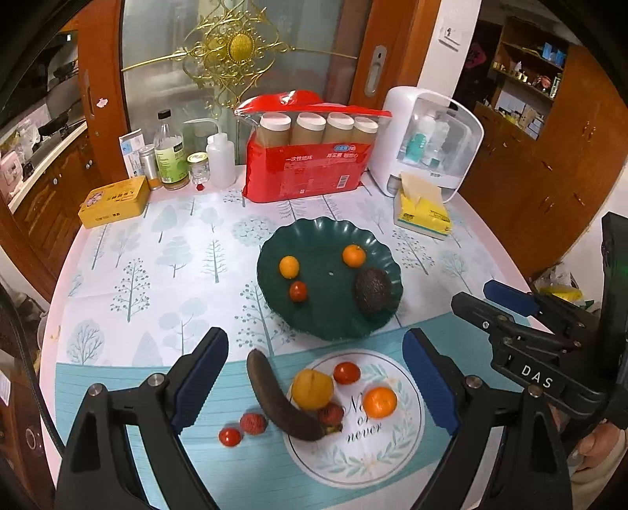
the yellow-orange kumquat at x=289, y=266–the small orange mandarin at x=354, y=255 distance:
11.1 cm
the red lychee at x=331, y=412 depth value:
25.2 cm
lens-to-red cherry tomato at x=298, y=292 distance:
35.3 cm
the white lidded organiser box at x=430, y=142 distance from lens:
53.2 cm
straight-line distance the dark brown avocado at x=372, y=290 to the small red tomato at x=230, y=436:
27.3 cm
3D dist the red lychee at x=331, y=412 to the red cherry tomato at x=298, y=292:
17.6 cm
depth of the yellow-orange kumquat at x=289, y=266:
37.4 cm
